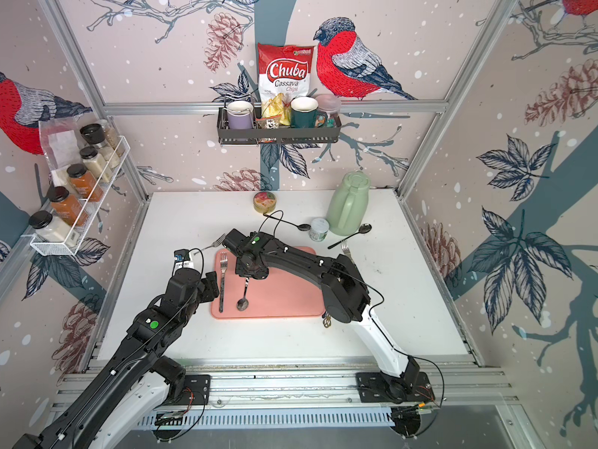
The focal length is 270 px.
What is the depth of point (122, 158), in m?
0.90
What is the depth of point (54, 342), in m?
0.74
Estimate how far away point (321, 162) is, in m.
1.20
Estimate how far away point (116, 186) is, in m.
1.06
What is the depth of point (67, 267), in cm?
79.5
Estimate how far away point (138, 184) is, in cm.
119.9
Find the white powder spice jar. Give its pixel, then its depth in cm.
(49, 229), 61.2 cm
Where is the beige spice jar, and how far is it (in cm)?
(95, 164), 77.4 cm
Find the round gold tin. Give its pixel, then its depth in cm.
(264, 202), 115.8 cm
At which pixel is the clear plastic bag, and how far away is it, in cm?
(62, 153), 72.0 cm
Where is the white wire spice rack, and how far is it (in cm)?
(61, 236), 63.4 cm
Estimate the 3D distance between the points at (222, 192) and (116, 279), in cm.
56.1
